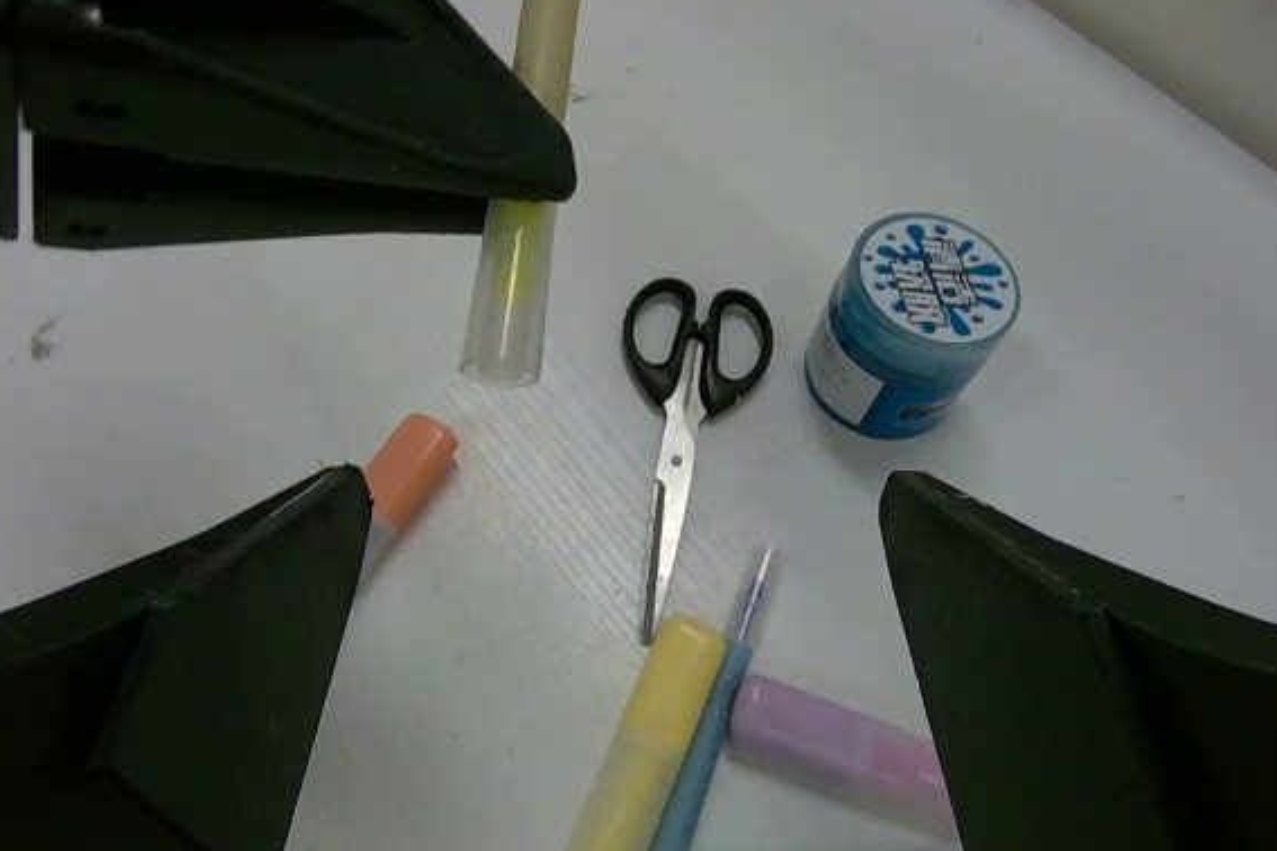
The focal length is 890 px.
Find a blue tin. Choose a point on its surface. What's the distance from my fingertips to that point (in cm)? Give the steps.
Where the fingertips would meet: at (618, 490), depth ≈ 14.9 cm
Blue tin: at (924, 302), depth ≈ 32.0 cm
Forward = object depth − fingertip depth = 32.0 − 14.9 = 17.1 cm
Right of the fingertips ≈ 11.1 cm
Down from the fingertips ≈ -4.3 cm
Distance = √(forward² + right² + down²) = √(17.1² + 11.1² + (-4.3)²) = 20.8 cm
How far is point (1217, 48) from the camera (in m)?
0.48
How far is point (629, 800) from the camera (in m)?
0.28
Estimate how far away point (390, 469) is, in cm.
32.8
